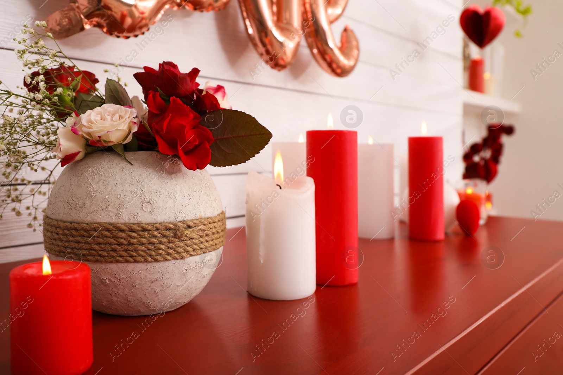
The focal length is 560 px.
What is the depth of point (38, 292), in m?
0.451
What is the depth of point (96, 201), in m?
0.535
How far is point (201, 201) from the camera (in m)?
0.572
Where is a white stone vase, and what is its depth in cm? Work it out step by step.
Location: (135, 205)
Opposite edges: (103, 151), (176, 308)
Apparent size = √((176 − 103)² + (308 − 151)²) = 173 px
Real size ≈ 16.9 cm
Depth = focal length × real size / apparent size = 560 × 16.9 / 173 = 54.7 cm
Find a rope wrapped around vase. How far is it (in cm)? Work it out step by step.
Location: (134, 240)
Opposite edges: (44, 241), (223, 237)
Apparent size = √((223 − 44)² + (241 − 237)²) = 179 px
Real size ≈ 17.1 cm
Depth = focal length × real size / apparent size = 560 × 17.1 / 179 = 53.5 cm
